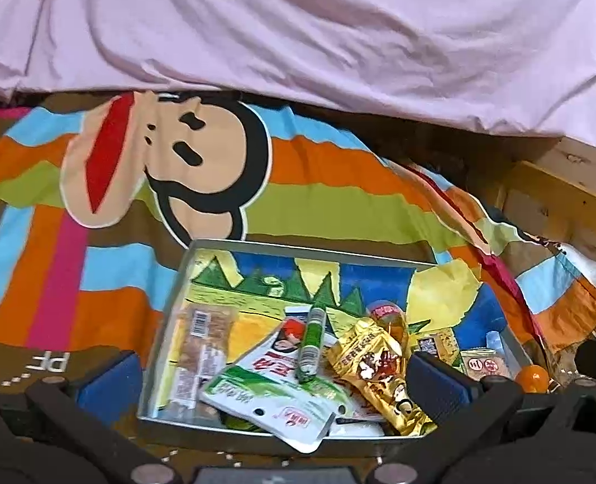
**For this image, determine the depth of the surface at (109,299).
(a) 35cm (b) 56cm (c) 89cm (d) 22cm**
(a) 35cm

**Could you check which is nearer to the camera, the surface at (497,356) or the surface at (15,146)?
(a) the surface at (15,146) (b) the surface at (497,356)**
(b) the surface at (497,356)

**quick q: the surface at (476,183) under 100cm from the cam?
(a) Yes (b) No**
(a) Yes

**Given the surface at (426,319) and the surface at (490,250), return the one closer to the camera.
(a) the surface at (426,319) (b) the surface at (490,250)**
(a) the surface at (426,319)

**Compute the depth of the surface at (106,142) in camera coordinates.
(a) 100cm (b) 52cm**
(b) 52cm

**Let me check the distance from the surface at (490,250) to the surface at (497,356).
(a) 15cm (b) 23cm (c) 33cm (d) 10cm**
(b) 23cm

